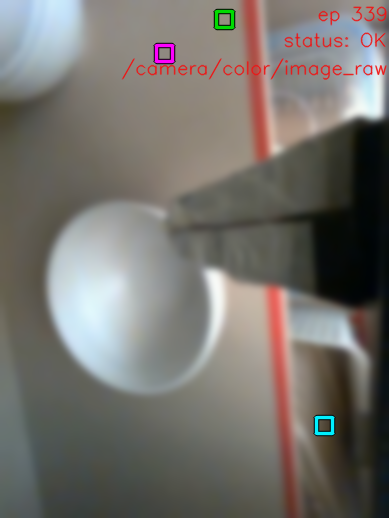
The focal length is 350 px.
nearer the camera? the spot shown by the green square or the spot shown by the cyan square the spot shown by the green square
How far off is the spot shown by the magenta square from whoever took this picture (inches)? 9.5 inches
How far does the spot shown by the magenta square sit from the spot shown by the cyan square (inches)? 16.4 inches
